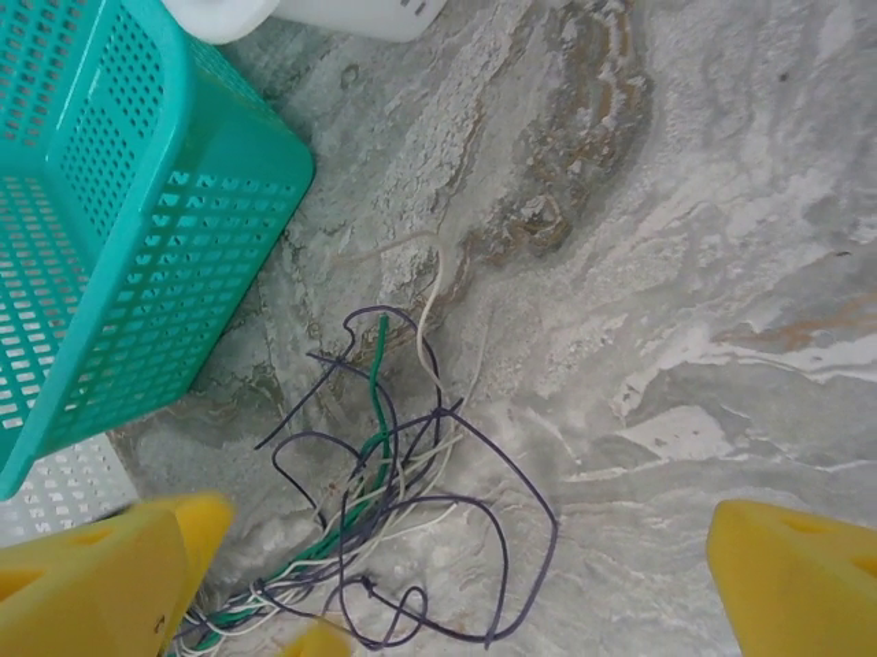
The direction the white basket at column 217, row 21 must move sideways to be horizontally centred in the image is right.
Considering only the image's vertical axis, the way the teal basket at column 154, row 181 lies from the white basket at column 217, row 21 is down.
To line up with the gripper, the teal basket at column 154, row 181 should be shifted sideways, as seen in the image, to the right.
